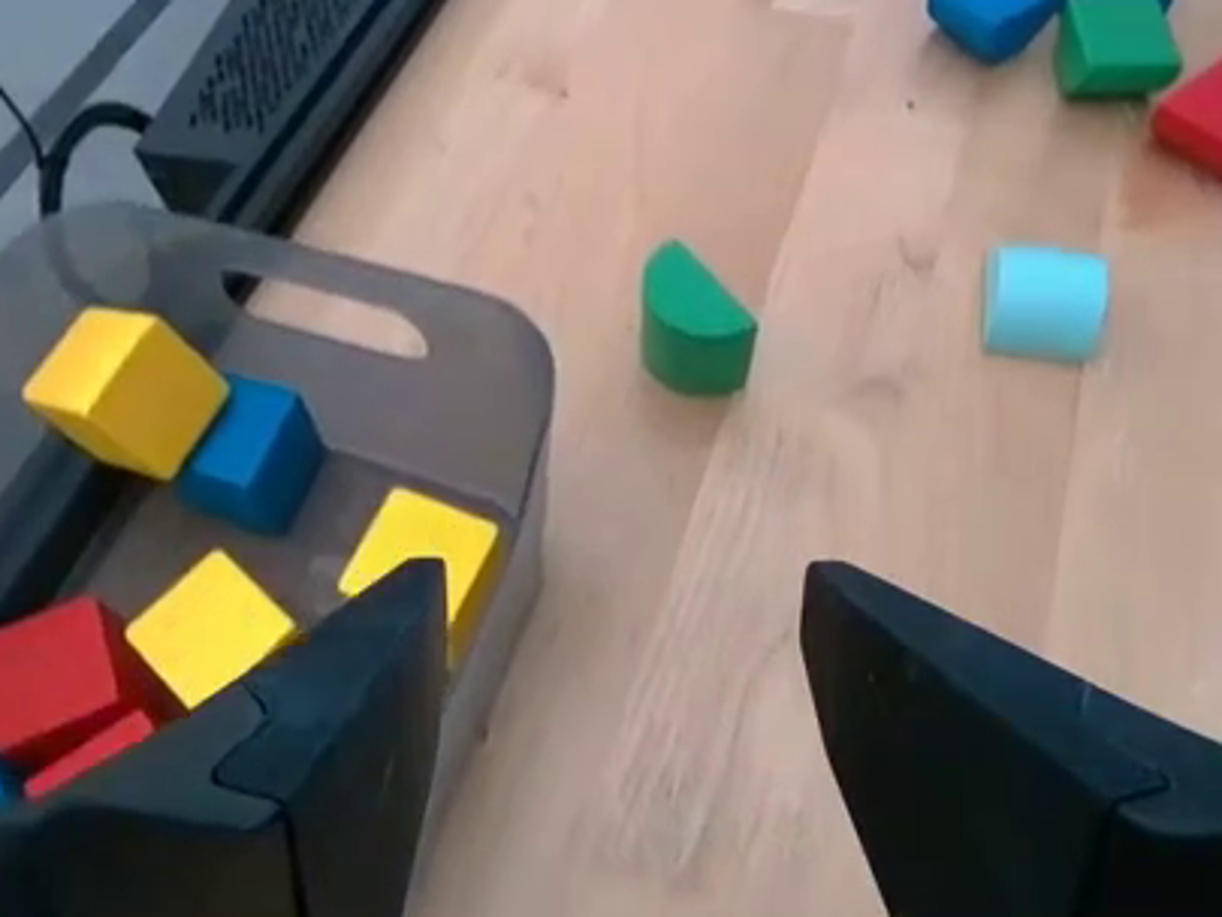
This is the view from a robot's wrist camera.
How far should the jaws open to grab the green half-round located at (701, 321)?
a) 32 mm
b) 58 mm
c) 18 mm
a) 32 mm
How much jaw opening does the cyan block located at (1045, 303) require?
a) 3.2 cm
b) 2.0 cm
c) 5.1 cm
a) 3.2 cm
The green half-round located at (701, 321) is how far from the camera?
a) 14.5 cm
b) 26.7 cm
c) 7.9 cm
b) 26.7 cm
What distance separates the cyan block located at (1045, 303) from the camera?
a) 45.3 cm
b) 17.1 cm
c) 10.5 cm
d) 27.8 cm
d) 27.8 cm
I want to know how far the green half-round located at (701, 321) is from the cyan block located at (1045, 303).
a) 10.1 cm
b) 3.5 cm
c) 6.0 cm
a) 10.1 cm
